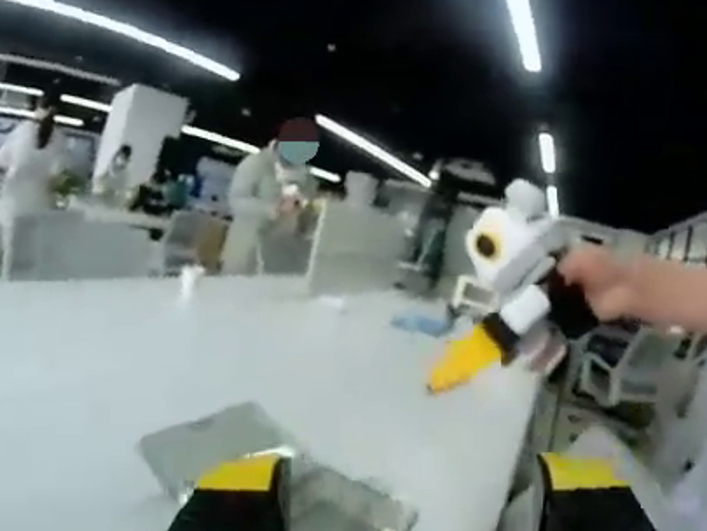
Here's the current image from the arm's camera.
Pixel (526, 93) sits 307.6 cm from the camera.
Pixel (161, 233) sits 272.3 cm from the camera.
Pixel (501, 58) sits 270.3 cm from the camera.
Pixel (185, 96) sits 488.9 cm from the camera.
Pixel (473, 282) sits 141.3 cm from the camera.
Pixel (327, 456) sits 45.1 cm from the camera.
